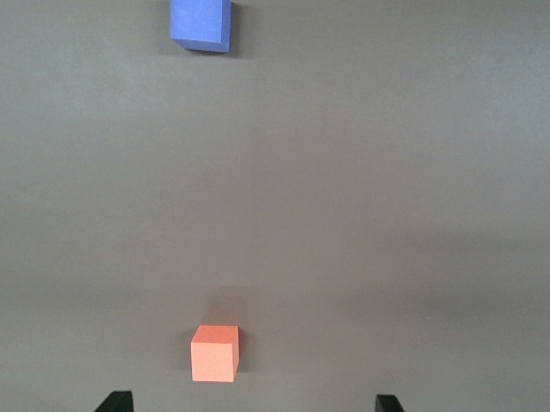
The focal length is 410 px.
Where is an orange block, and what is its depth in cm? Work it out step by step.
Location: (215, 350)
Edges: (215, 326), (215, 381)
Size in pixels = 381 - 326 = 55 px
Real size ≈ 8.1 cm
Depth = focal length * real size / size in pixels = 410 * 8.1 / 55 = 60.4 cm
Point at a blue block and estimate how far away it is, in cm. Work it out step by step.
Location: (199, 17)
Edges: (170, 24), (229, 24)
Size in pixels = 229 - 170 = 59 px
Real size ≈ 6.9 cm
Depth = focal length * real size / size in pixels = 410 * 6.9 / 59 = 47.9 cm
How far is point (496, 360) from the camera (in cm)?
64.6
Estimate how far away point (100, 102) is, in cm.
55.1
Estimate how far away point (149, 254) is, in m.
0.610
